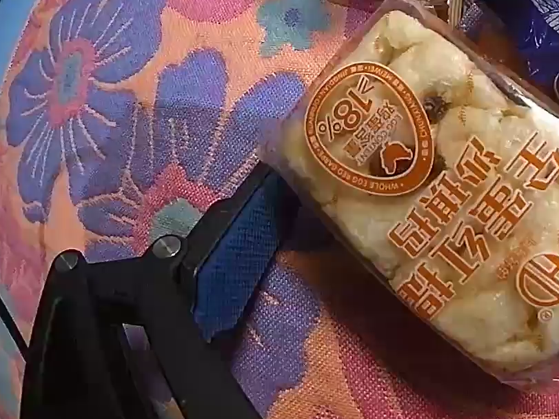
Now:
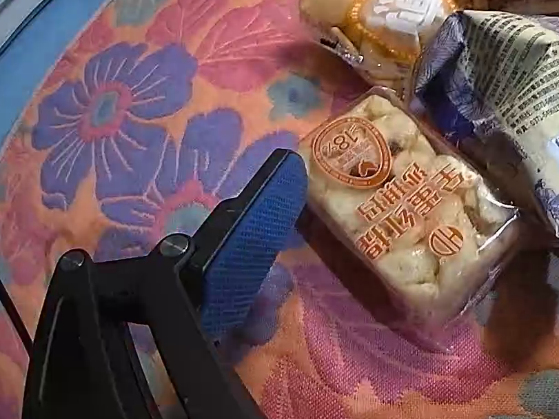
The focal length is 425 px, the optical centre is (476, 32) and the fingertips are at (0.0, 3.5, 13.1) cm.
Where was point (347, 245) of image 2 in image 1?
[385, 286]
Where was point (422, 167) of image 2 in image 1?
[489, 144]
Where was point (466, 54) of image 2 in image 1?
out of view
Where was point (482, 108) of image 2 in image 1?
out of view
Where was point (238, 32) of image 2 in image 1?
out of view
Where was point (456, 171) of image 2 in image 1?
[550, 148]
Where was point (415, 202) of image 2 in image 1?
[486, 215]
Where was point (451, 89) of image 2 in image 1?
out of view
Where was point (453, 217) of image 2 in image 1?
[553, 231]
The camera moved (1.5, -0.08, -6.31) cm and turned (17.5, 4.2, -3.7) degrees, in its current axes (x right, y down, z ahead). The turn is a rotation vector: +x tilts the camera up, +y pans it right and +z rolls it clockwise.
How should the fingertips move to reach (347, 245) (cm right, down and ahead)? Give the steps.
Match in image 1: (385, 286)
Lens distortion: large, but it has little effect on this depth
With the camera's turn undone = (385, 286) rotated by (-17.5, -4.2, 3.7) degrees = (293, 510)
Parallax in y = 510 − 245 = 265 px
Pixels from centre = 510 − 32 = 478 px
Depth = (focal length × move down − pixels from centre × move ahead) ÷ parallax = (425 × (-0.08) − 478 × (-6.31)) ÷ 265 = (-34 − (-3016.18)) ÷ 265 = 2982.18 ÷ 265 = 11.3 cm
Right of the camera ≈ -3.9 cm
Down from the camera ≈ 6.4 cm
From the fingertips = (right, down, depth) − fingertips = (-3.9, 6.4, 11.3) − (0.0, 3.5, 13.1) = (-3.9, 2.9, -1.8) cm
Would closing now pinch that exact spot? no
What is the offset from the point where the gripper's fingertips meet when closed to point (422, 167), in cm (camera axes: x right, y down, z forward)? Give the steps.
Match in image 1: (489, 144)
Lens distortion: small
With the camera's turn undone = (489, 144) rotated by (-17.5, -4.2, 3.7) degrees = (444, 300)
Parallax in y = 300 − 167 = 133 px
Pixels from centre = 300 − 32 = 268 px
Depth = (focal length × move down − pixels from centre × move ahead) ÷ parallax = (425 × (-0.08) − 268 × (-6.31)) ÷ 133 = (-34 − (-1691.08)) ÷ 133 = 1657.08 ÷ 133 = 12.5 cm
Right of the camera ≈ -1.7 cm
Down from the camera ≈ 4.1 cm
From the fingertips = (right, down, depth) − fingertips = (-1.7, 4.1, 12.5) − (0.0, 3.5, 13.1) = (-1.7, 0.6, -0.6) cm
Would closing now pinch that exact spot? yes
